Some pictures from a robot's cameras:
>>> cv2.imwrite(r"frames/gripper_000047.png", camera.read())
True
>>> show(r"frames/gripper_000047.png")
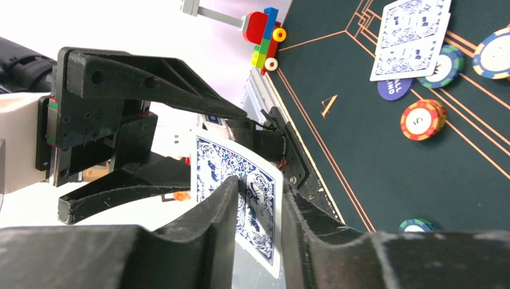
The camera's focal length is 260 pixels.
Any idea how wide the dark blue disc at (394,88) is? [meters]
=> 0.025 meters
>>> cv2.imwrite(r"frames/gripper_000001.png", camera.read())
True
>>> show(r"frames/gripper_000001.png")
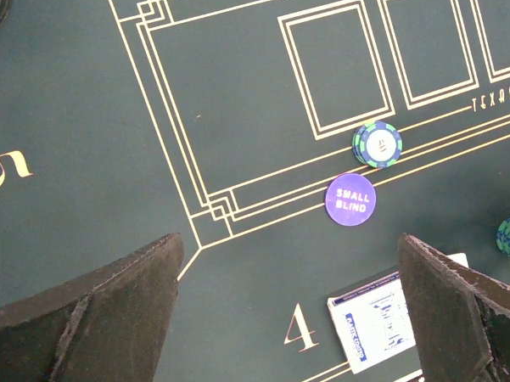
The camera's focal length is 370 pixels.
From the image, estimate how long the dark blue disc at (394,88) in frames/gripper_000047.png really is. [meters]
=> 0.038 meters
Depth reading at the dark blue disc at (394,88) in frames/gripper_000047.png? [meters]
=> 0.311 meters
